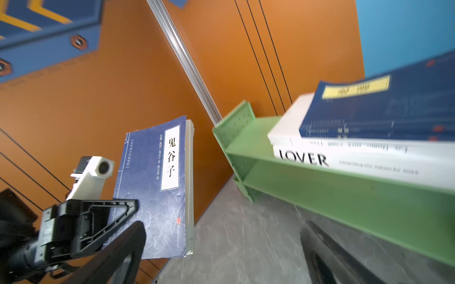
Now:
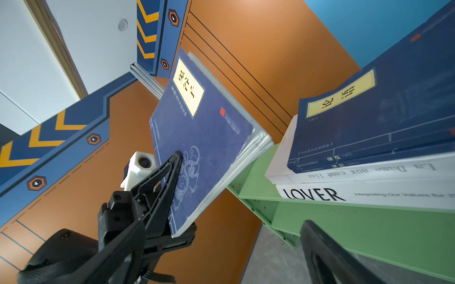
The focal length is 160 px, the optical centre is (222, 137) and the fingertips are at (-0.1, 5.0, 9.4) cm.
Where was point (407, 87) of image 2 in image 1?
[413, 96]
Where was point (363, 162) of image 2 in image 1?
[363, 138]
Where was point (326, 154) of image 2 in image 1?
[337, 126]
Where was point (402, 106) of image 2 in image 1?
[405, 107]
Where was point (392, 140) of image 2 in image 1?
[393, 126]
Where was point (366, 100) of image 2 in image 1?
[378, 97]
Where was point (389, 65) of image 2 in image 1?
[403, 77]
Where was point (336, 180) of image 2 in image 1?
[331, 149]
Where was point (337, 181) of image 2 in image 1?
[331, 150]
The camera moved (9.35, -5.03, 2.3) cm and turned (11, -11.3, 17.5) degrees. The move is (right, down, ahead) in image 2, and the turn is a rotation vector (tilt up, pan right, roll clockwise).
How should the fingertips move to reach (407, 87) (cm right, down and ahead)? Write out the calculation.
Same point in image 1: (413, 96)
Lens distortion: small
Without the rotation = (413, 96) rotated by (-11, 11.3, -17.5) degrees = (468, 48)
Disparity in x = 468 - 407 = 61 px
Pixels from centre = 468 - 222 = 246 px
Depth = (focal length * move right - pixels from centre * move ahead) / disparity = (160 * 9.35 - 246 * 2.3) / 61 = (1496 - 565.8) / 61 = 930.2 / 61 = 15.2 cm
Right of the camera ~ 17.7 cm
Down from the camera ~ -4.5 cm
From the fingertips = (right, down, depth) - fingertips = (17.7, -4.5, 15.2) - (-0.1, 5.0, 9.4) = (17.8, -9.5, 5.8) cm
Between the fingers? no
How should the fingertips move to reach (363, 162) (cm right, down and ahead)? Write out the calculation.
Same point in image 1: (363, 138)
Lens distortion: small
Without the rotation = (363, 138) rotated by (-11, 11.3, -17.5) degrees = (427, 114)
Disparity in x = 427 - 363 = 64 px
Pixels from centre = 427 - 222 = 205 px
Depth = (focal length * move right - pixels from centre * move ahead) / disparity = (160 * 9.35 - 205 * 2.3) / 64 = (1496 - 471.5) / 64 = 1024.5 / 64 = 16.0 cm
Right of the camera ~ 14.2 cm
Down from the camera ~ 2.4 cm
From the fingertips = (right, down, depth) - fingertips = (14.2, 2.4, 16.0) - (-0.1, 5.0, 9.4) = (14.3, -2.6, 6.6) cm
Between the fingers? no
